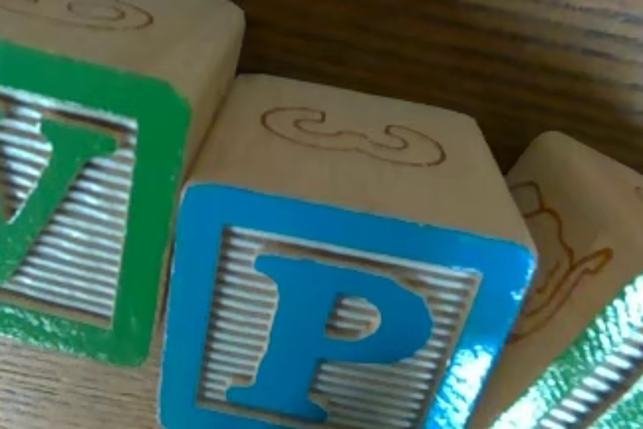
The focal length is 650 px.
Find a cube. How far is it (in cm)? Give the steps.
Position in the image: (354, 261)
Opposite edges: (176, 243), (512, 314)
Span in pixels = √((512 − 176)² + (314 − 243)²) = 343 px
Actual span ≈ 3.0 cm
Distance = focal length × actual span ÷ span in pixels = 650 × 3.0 ÷ 343 = 5.7 cm
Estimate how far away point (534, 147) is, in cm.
7.8
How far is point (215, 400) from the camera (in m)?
0.064
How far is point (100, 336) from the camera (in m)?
0.063
